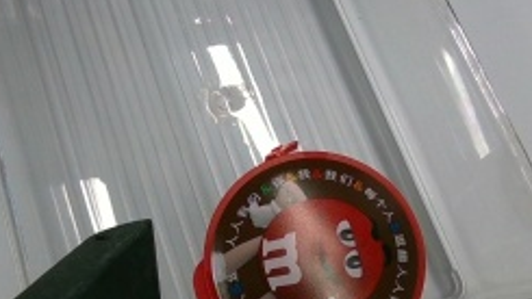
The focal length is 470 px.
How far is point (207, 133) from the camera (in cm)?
22.1
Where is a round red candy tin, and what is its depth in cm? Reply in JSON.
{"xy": [313, 265], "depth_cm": 13.2}
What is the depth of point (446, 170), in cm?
23.3
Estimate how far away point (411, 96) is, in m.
0.241
